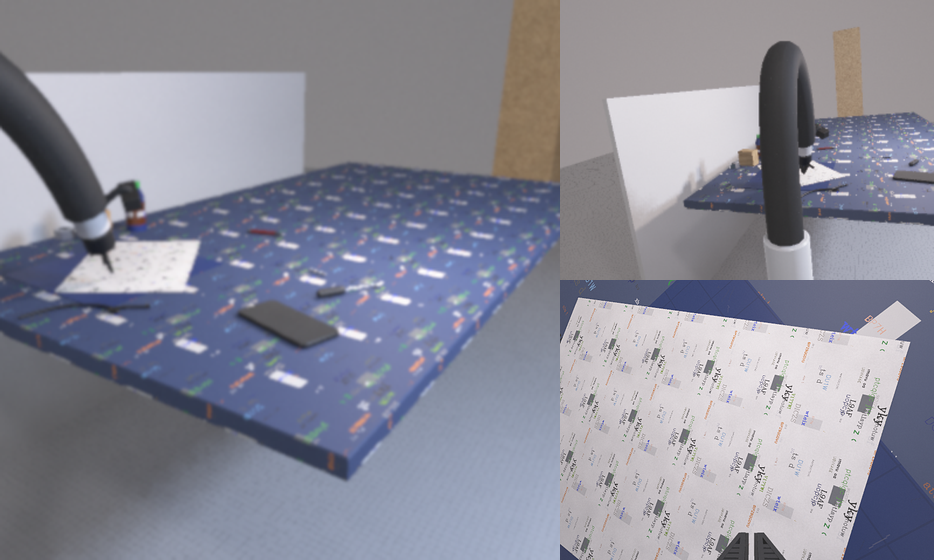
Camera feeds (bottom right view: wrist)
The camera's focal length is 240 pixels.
How far does point column 567, row 504 lie from the point of view of this shot (centimeters)? Roughly is fine. Number only.
20
How far away from the viewer does point column 896, row 468 sit (centimeters)? Roughly is fine. Number only.
12
Which is the far one, point column 787, row 506 or point column 649, row 423?
point column 649, row 423
How far off is point column 894, row 492 from whoever took this picture (centimeters)? Roughly is fine. Number only.
12
What's the distance from my viewpoint to point column 774, row 311 (centimeters)? Roughly is fine. Number only.
16
What's the depth of point column 825, row 313 in this frame (centimeters)? Roughly is fine. Number only.
15
What distance separates point column 825, row 313 from point column 894, row 492 (centimeters)? Roughly is fine. Number only.
11
